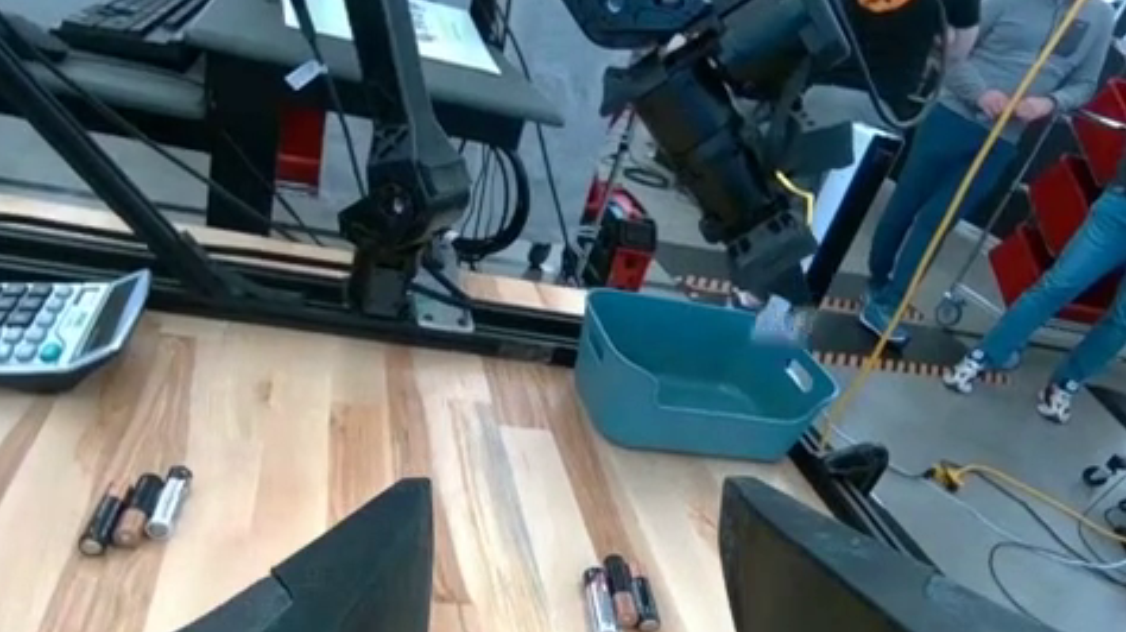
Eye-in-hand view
Q: For a two-finger grasp, how wide is the blue bin?
A: Approximately 212 millimeters.
Q: Tell me the distance from the viewpoint to the dark battery seen at 96,540.
A: Depth: 401 millimeters.
Q: Quick check: how far is the blue bin seen at 692,388 from the dark battery seen at 96,540?
A: Close to 524 millimeters.
